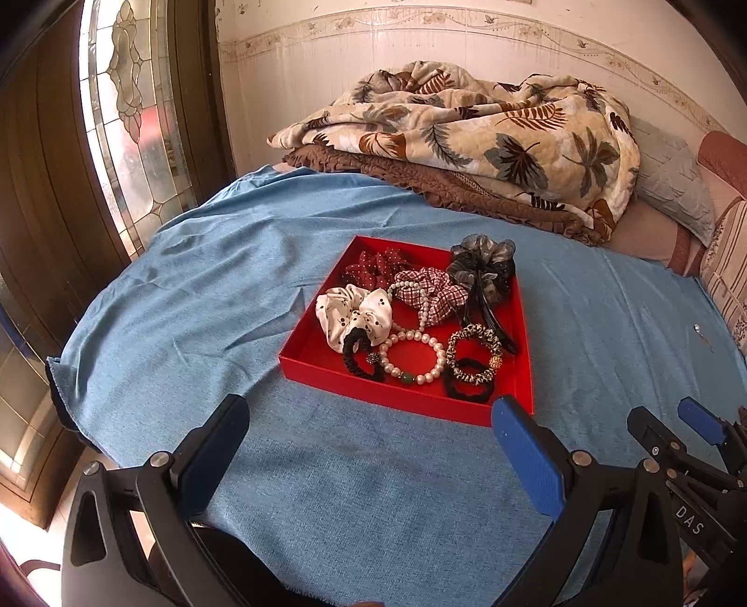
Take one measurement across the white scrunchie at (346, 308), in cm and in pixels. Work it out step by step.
Real size ≈ 7.4 cm
Opposite edges: (320, 324), (390, 308)
Size in the image = √((390 − 320)² + (324 − 308)²) = 72 px
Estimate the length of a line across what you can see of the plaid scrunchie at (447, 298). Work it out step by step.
Real size ≈ 7.5 cm
Opposite edges: (406, 270), (451, 313)
Size in the image = √((451 − 406)² + (313 − 270)²) = 62 px
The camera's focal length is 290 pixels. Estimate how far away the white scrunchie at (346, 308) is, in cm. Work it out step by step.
Distance from the camera = focal length × real size / size in the image = 290 × 7.4 / 72 = 29.8 cm
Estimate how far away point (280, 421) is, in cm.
23.5
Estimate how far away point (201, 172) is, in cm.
88.5
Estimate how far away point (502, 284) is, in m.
0.341
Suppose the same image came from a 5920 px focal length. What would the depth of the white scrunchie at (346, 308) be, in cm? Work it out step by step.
Distance from the camera = focal length × real size / size in the image = 5920 × 7.4 / 72 = 608.4 cm
